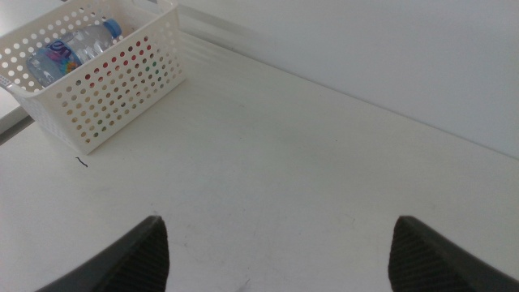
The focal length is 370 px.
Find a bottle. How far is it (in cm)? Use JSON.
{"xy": [66, 53], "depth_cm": 57.7}
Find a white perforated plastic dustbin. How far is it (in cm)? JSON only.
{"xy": [85, 106], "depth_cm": 51.8}
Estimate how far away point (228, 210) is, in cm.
49.3
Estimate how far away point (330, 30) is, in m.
0.568
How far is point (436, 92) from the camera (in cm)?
53.1
